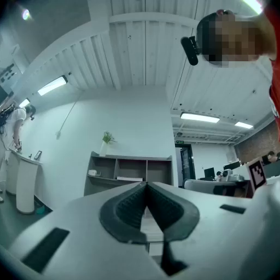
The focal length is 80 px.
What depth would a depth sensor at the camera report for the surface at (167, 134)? 1.06 m
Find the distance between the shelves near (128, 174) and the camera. 0.86 m
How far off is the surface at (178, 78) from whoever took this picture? 1.38 m
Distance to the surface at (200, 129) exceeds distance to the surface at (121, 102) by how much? 1.27 m
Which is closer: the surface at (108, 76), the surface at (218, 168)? The surface at (108, 76)
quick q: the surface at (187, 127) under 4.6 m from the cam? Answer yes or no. Yes
